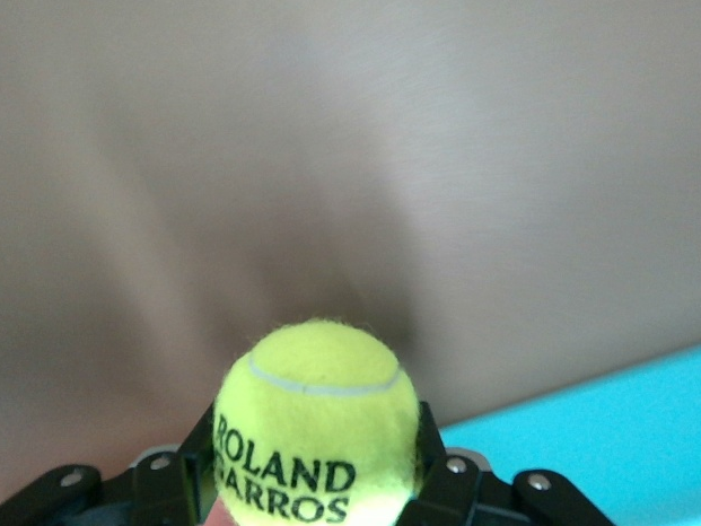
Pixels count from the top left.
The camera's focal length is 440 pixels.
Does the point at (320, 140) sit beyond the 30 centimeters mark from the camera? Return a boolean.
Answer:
False
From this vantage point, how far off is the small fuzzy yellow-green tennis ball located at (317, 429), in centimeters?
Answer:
11 centimeters.
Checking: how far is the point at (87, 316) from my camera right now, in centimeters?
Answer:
23 centimeters.
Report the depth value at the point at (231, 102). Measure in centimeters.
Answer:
20 centimeters.
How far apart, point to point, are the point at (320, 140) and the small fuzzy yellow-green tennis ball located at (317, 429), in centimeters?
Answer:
14 centimeters.
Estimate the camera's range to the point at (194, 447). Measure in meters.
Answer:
0.12 meters.
